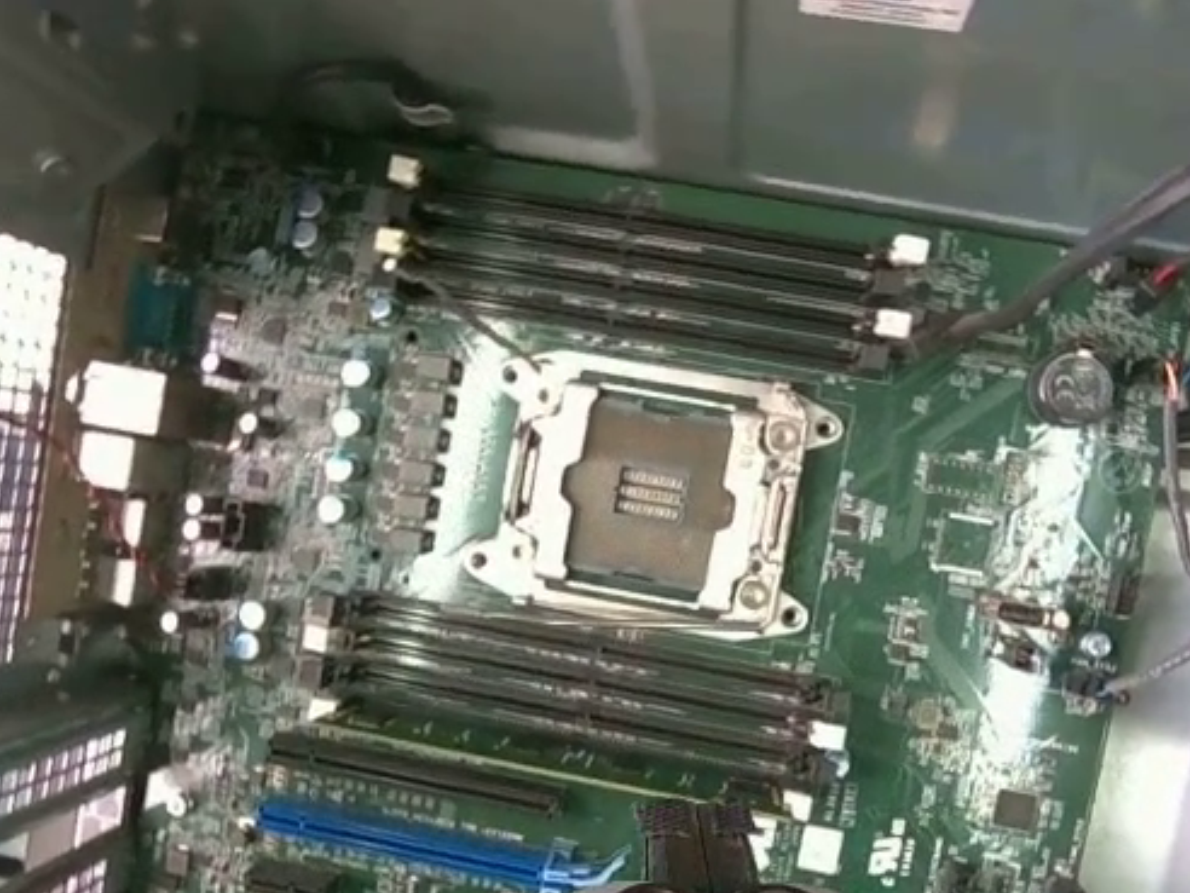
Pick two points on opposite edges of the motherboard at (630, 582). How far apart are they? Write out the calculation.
Real size ≈ 28.0 cm
Edge pixels: (171, 584), (1138, 581)
Size in the image = √((1138 - 171)² + (584 - 581)²) = 967 px
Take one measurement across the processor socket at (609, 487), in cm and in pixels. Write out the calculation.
Real size ≈ 8.4 cm
Edge pixels: (509, 472), (793, 516)
Size in the image = √((793 - 509)² + (516 - 472)²) = 287 px
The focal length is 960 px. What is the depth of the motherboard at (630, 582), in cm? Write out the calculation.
Depth = focal length × real size / size in the image = 960 × 28.0 / 967 = 27.8 cm
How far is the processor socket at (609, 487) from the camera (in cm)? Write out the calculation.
Depth = focal length × real size / size in the image = 960 × 8.4 / 287 = 28.1 cm
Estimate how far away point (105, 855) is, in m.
0.287
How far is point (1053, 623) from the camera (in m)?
0.267
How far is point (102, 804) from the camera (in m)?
0.281
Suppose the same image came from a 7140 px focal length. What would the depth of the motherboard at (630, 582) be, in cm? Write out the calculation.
Depth = focal length × real size / size in the image = 7140 × 28.0 / 967 = 206.7 cm
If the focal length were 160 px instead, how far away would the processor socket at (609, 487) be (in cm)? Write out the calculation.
Depth = focal length × real size / size in the image = 160 × 8.4 / 287 = 4.7 cm
